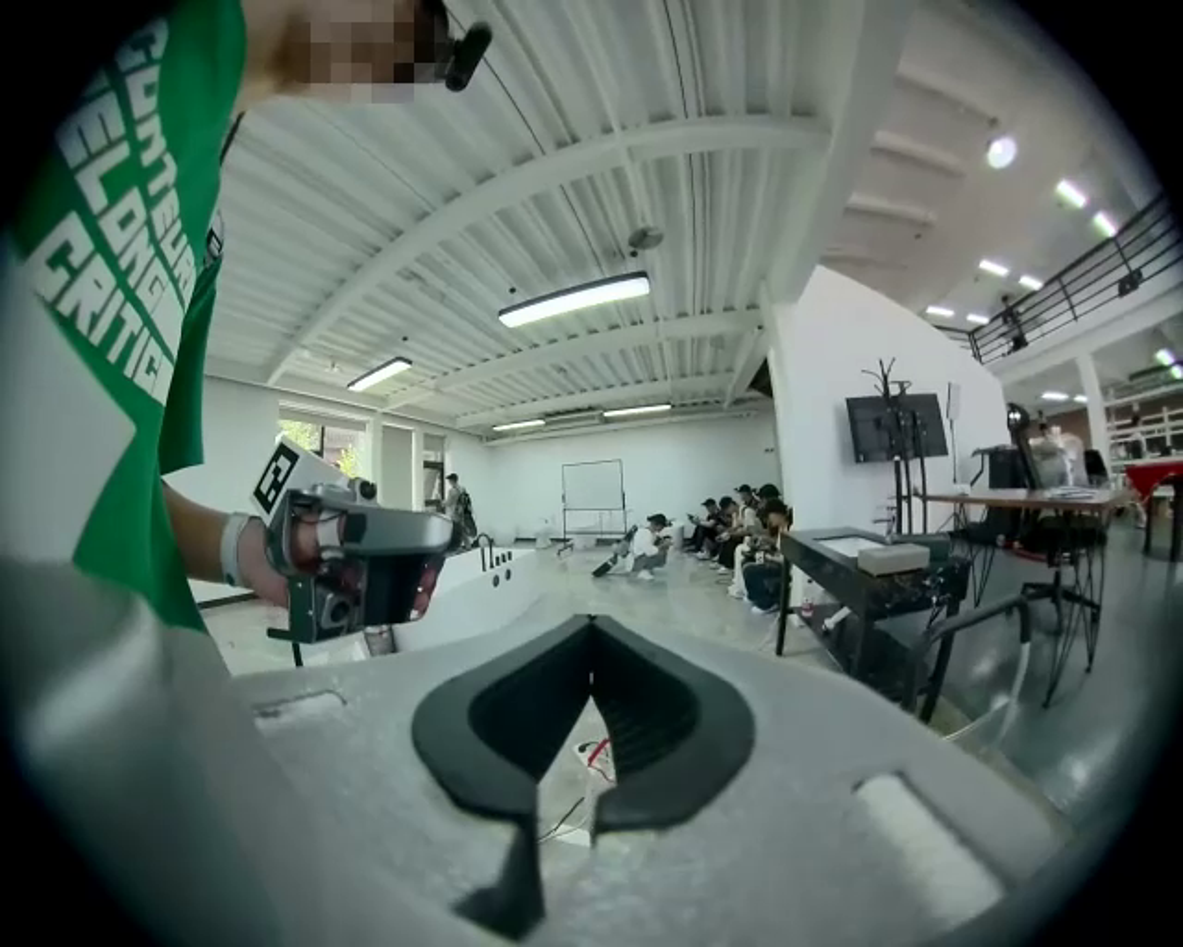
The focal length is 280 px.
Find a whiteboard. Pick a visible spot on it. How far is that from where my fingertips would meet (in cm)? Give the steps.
Where the fingertips would meet: pixel (577, 605), depth ~ 10.7 cm
Whiteboard: pixel (588, 485), depth ~ 491.9 cm
Forward = object depth - fingertip depth = 491.9 - 10.7 = 481.2 cm
Right of the fingertips ~ -9.5 cm
Down from the fingertips ~ 12.4 cm
Distance = sqrt(forward**2 + right**2 + down**2) = sqrt(481.2**2 + (-9.5)**2 + 12.4**2) = 481.5 cm
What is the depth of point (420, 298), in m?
1.848
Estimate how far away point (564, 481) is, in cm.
500.4
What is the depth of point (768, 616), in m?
1.999
